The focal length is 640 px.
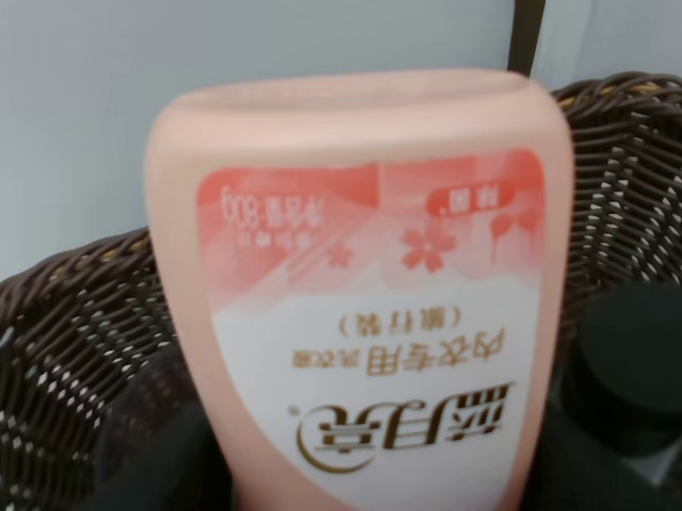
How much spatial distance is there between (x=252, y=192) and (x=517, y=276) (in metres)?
0.033

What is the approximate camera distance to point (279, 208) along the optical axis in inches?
2.71

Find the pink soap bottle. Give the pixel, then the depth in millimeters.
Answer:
(362, 289), 74 millimeters

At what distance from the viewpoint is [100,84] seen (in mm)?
286

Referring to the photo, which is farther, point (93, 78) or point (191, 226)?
point (93, 78)

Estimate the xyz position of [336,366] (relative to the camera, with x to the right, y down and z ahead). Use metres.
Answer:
(-0.001, 0.013, 0.079)

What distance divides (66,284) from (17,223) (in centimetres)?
11.1

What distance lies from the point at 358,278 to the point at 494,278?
0.017 meters

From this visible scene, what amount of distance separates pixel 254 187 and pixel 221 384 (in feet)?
0.099

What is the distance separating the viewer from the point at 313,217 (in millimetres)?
69

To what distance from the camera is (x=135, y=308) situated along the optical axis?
0.268m

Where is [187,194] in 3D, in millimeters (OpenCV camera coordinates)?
(-18, -7, 71)

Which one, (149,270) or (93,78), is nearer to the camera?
(149,270)

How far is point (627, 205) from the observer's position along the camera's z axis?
0.281m

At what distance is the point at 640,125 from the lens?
26.1 centimetres

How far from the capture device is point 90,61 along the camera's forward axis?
27.7 centimetres

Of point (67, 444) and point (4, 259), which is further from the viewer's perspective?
point (4, 259)

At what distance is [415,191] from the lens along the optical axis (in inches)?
2.72
